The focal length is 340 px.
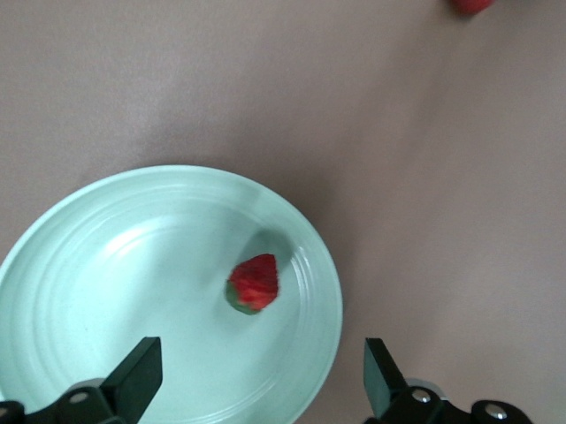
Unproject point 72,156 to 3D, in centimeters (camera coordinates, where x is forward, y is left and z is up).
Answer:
(19.3, 12.1, 3.4)

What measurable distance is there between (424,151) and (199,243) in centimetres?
16.8

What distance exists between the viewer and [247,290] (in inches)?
7.78

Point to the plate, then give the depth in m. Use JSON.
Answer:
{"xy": [106, 265], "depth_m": 0.203}

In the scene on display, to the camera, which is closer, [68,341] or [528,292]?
[68,341]

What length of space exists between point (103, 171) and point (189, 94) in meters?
0.07

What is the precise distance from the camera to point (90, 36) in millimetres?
185

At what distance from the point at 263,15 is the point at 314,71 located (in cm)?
4.4

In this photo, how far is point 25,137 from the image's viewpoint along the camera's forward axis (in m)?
0.19

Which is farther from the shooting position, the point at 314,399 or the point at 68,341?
the point at 314,399

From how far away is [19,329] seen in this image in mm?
187

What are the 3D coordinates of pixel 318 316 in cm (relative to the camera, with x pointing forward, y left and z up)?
(22.8, -2.2, -6.7)

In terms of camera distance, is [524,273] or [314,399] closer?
[314,399]

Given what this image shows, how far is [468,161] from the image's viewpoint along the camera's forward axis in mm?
253

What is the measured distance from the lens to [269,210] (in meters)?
0.21

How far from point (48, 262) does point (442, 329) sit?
28.0 cm

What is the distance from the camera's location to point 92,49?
18.6 cm

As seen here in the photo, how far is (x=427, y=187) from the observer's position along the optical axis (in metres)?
0.25
